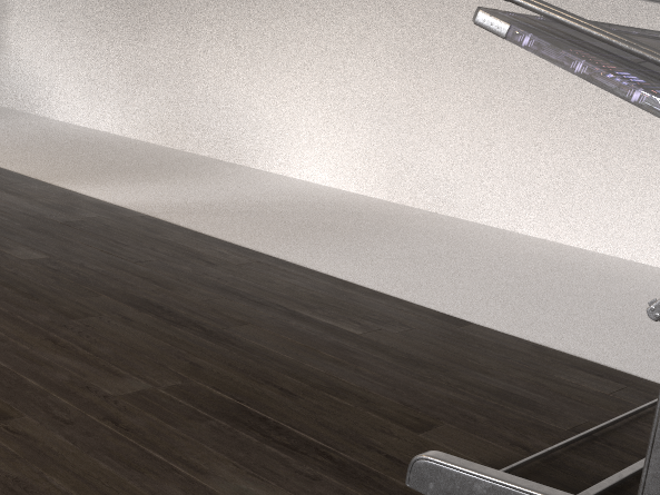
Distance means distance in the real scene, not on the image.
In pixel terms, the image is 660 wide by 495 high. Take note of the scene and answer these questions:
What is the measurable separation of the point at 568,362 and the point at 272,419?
3.40 feet

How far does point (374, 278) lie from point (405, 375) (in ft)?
3.34

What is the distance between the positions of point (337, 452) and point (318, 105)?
3699 millimetres

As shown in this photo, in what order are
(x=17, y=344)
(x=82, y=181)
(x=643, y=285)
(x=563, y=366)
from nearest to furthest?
(x=17, y=344)
(x=563, y=366)
(x=643, y=285)
(x=82, y=181)

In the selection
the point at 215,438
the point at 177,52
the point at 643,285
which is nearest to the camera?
the point at 215,438

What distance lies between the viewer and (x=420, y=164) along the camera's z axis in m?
5.12

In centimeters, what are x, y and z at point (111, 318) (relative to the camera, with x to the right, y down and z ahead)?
(-61, 20, 275)

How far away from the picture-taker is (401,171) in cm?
521

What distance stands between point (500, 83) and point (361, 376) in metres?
2.61

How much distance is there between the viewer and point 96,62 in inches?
274

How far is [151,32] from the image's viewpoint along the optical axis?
650 centimetres

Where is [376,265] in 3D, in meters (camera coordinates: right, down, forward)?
(0.18, 0.07, 3.78)

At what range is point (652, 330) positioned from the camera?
3.30 metres

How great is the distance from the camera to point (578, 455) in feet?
7.21

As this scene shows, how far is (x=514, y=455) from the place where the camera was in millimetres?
2156

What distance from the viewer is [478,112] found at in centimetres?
486

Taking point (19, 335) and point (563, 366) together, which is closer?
point (19, 335)

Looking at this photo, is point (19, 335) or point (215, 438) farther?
point (19, 335)

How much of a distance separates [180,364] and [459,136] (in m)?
2.82

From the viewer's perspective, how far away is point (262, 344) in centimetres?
269

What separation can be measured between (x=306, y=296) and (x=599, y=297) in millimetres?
1152

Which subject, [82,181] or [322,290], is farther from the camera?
[82,181]

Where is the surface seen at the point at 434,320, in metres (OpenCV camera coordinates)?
(0.32, 0.23, 3.11)
